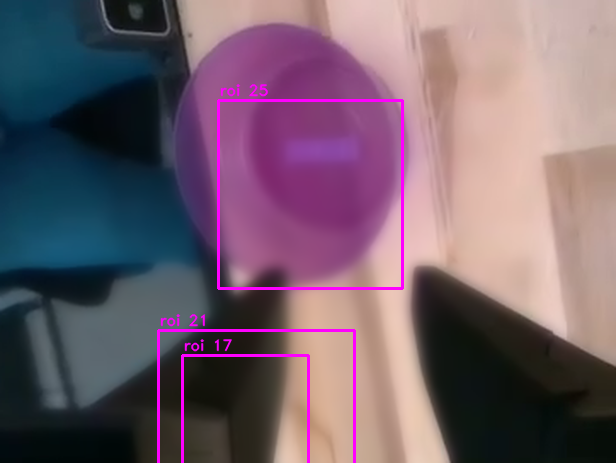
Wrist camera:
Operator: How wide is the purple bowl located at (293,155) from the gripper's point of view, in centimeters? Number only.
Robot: 11.7
